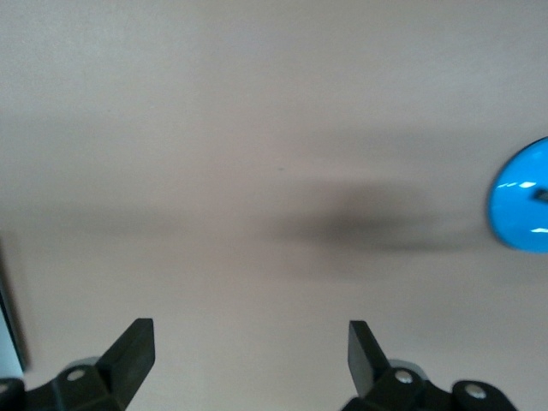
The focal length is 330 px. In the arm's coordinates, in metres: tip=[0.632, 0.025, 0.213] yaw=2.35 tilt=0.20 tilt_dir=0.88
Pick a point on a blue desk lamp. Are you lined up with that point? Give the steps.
Blue desk lamp: at (522, 197)
Where the gripper would land: (260, 200)
Offset right in the picture ≈ 0.289 m
Offset up in the picture ≈ 0.001 m
Picture right, in the arm's axes = (cos(yaw), sin(yaw)) = (cos(2.35), sin(2.35)) = (-0.703, 0.711)
Picture up, in the arm's axes = (-sin(yaw), cos(yaw)) = (-0.711, -0.703)
Move = offset right × picture right + offset up × picture up = 0.289 × (-0.703, 0.711) + 0.001 × (-0.711, -0.703) = (-0.204, 0.205) m
Target = tip + move = (0.632, 0.025) + (-0.204, 0.205) = (0.428, 0.230) m
Length of the move = √((-0.204)² + 0.205²) = 0.289 m
Lined up (within 0.02 m)? 0.289 ≥ 0.02, so no
